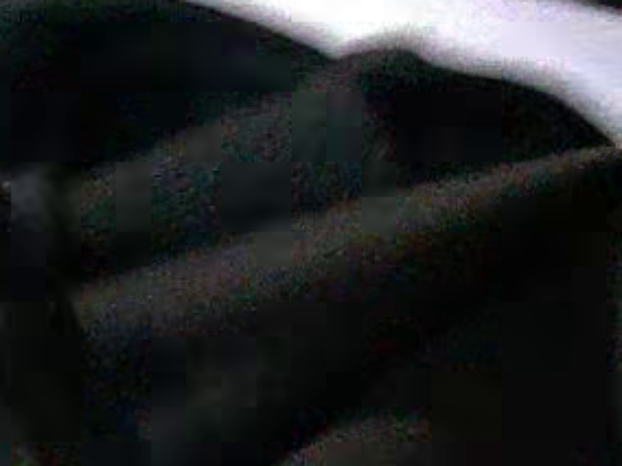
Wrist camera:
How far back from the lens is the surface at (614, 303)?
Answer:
10.5 cm
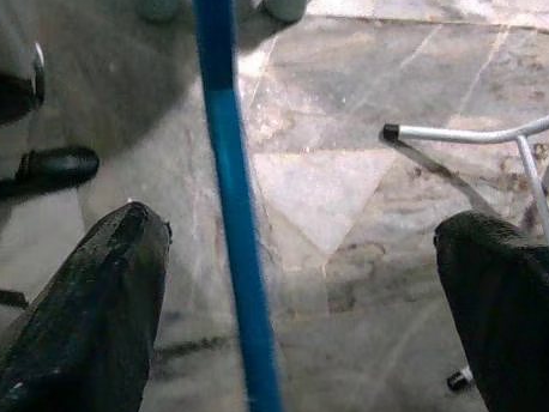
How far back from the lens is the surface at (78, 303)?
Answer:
6.3 cm
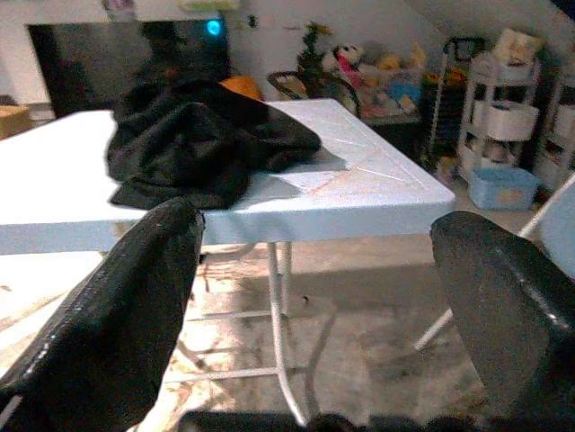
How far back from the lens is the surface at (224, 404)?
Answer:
94.8 cm
